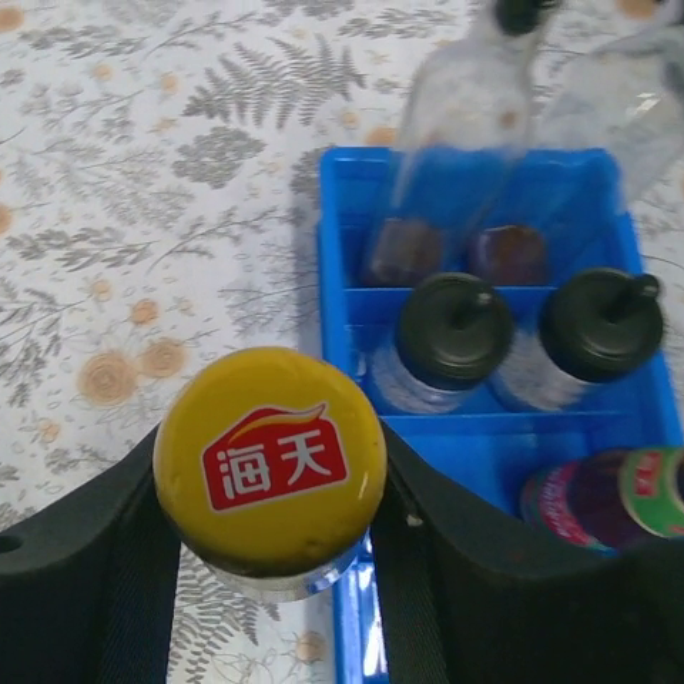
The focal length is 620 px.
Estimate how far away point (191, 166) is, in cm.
48.7
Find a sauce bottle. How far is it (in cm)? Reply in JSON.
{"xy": [590, 338], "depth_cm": 32.4}
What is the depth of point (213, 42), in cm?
53.0
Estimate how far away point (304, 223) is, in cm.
47.4
